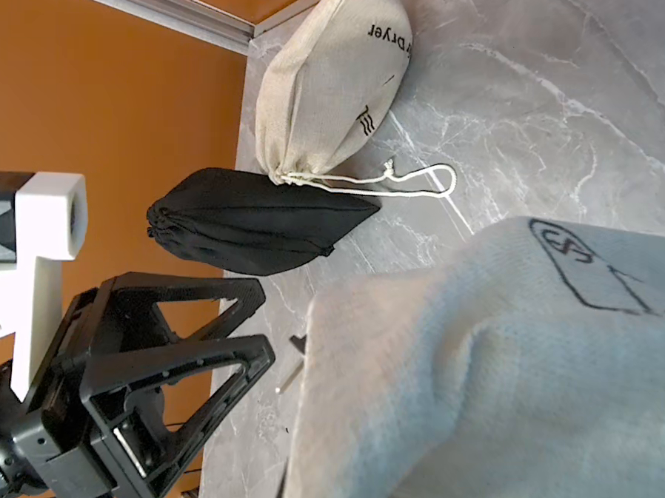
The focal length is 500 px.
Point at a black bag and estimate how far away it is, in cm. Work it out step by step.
Location: (253, 226)
Endpoints: (155, 202), (335, 243)
Span in pixels = √((335 − 155)² + (243 − 202)²) = 185 px
Real span ≈ 19.2 cm
Depth = focal length × real span / span in pixels = 500 × 19.2 / 185 = 51.9 cm
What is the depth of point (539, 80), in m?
0.416
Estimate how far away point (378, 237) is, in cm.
53.6
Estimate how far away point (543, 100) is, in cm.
41.0
